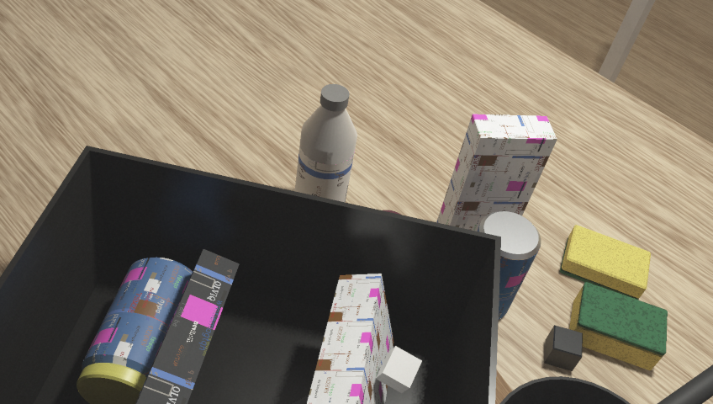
- further back: the bottle @ [327, 147] or the block @ [398, 369]: the bottle
- the jar @ [132, 332] → the bottle @ [327, 147] length: 10.9 inches
- distance from the sponge @ [605, 263] to the block @ [398, 369]: 14.5 inches
